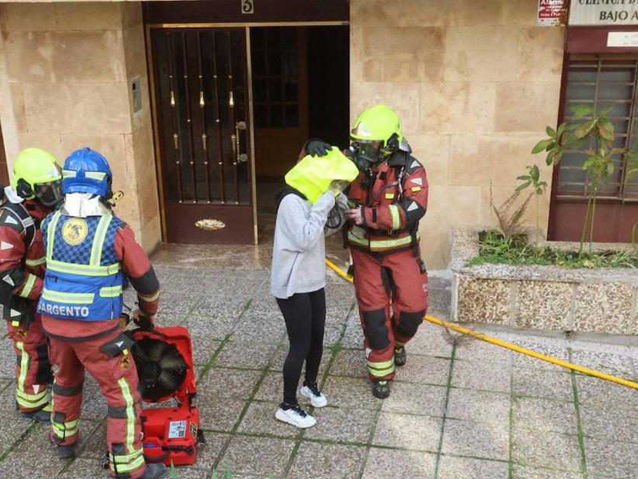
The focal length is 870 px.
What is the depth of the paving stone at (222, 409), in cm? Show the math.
Edge pixels: (199, 403), (245, 403)
Physical size: about 29.7 cm
Apparent size = 245 - 199 = 46 px
Depth = focal length * physical size / apparent size = 870 * 29.7 / 46 = 561.7 cm
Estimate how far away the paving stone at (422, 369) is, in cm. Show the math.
Edge pixels: (396, 368), (449, 372)
Physical size: about 37.3 cm
Apparent size = sqrt((449 - 396)^2 + (372 - 368)^2) = 53 px
Depth = focal length * physical size / apparent size = 870 * 37.3 / 53 = 612.3 cm
